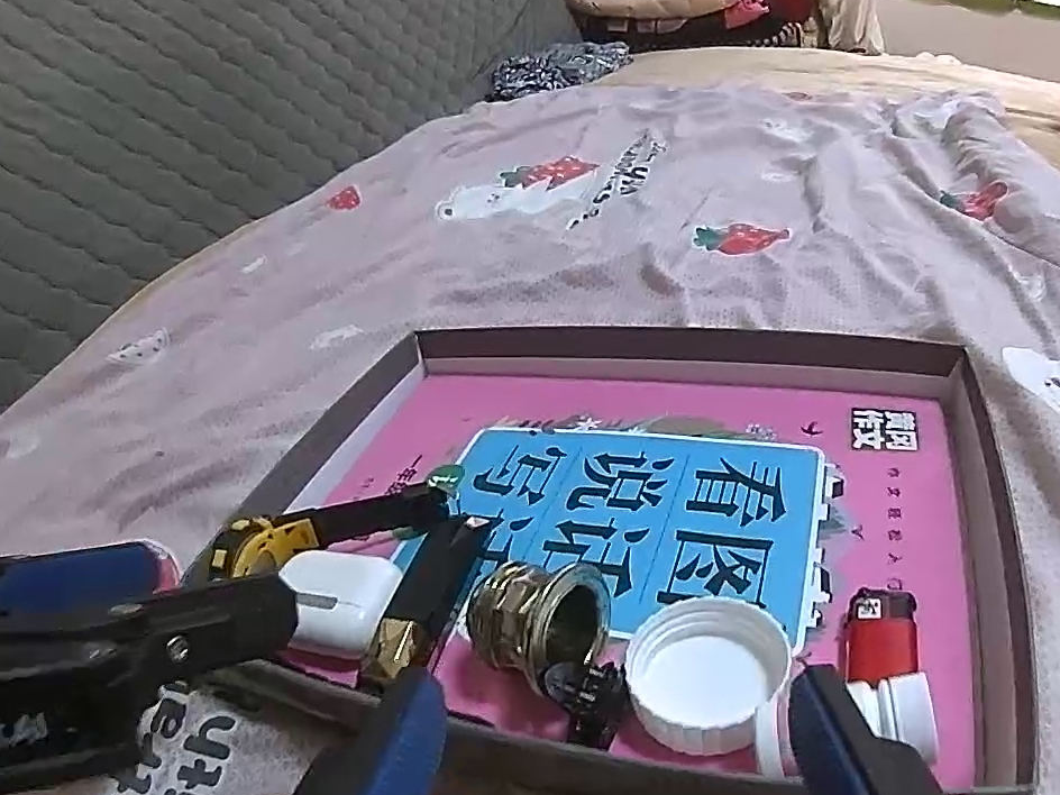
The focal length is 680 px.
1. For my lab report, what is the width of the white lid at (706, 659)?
4.9 centimeters
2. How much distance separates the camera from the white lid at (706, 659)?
20.7 centimeters
